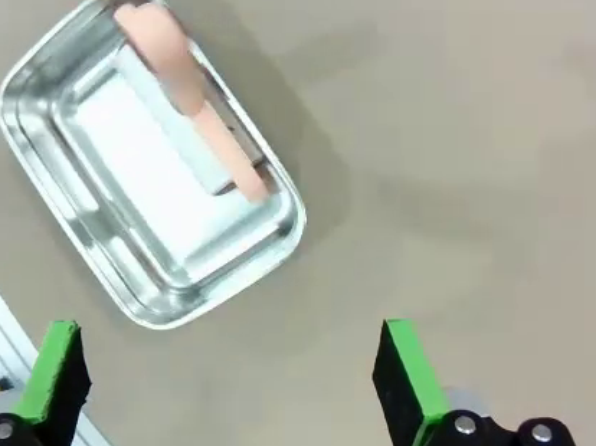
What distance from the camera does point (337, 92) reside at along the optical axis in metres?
0.318

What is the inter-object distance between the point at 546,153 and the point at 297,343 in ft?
0.687

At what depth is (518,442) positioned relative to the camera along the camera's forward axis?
0.091 metres

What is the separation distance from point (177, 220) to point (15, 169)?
0.434ft

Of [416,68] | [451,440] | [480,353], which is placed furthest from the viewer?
[480,353]

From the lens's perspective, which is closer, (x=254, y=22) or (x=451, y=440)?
(x=451, y=440)

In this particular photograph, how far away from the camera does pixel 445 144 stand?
0.319 meters

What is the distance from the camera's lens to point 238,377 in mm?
355

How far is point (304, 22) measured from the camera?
311 millimetres

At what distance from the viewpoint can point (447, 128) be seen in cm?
31.7

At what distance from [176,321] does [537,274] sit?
0.238 m

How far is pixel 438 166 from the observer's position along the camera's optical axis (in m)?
0.321

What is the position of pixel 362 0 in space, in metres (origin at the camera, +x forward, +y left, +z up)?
(0.306, -0.043, 0.139)

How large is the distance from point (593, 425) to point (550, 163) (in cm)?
21.3

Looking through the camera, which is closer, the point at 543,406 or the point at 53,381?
the point at 53,381

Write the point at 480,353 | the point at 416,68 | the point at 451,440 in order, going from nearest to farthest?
the point at 451,440, the point at 416,68, the point at 480,353

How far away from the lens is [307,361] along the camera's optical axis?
1.147 ft

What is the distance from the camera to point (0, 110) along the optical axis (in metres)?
0.274

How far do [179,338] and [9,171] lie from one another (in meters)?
0.176

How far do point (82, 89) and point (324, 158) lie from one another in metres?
0.171

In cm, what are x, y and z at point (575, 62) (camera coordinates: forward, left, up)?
(30.3, -18.8, 10.4)

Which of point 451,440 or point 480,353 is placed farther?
point 480,353

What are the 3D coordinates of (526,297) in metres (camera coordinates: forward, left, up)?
(0.332, -0.157, -0.051)
